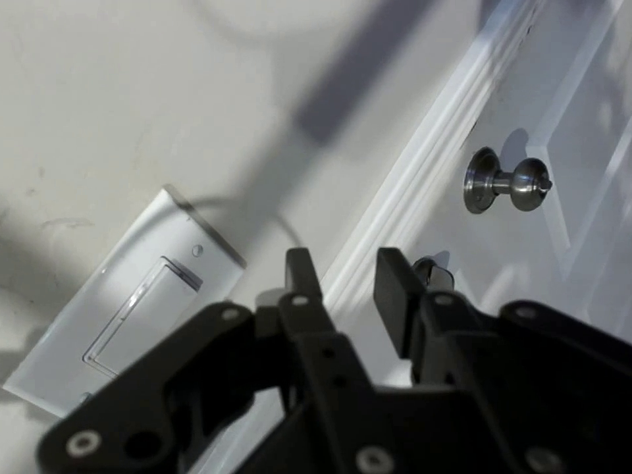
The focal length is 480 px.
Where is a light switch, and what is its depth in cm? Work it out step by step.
Location: (144, 306)
Edges: (49, 413), (208, 225)
Span in the image = √((208 - 49)² + (413 - 225)²) = 246 px
Physical span ≈ 13.0 cm
Distance from the camera = focal length × physical span / span in the image = 480 × 13.0 / 246 = 25.4 cm
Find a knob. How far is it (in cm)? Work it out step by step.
Location: (530, 184)
Edges: (465, 176), (546, 195)
Span in the image = √((546 - 465)² + (195 - 176)²) = 83 px
Physical span ≈ 8.0 cm
Distance from the camera = focal length × physical span / span in the image = 480 × 8.0 / 83 = 46.3 cm
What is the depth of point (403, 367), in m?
0.48
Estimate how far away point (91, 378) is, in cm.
25.5
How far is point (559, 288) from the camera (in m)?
0.75
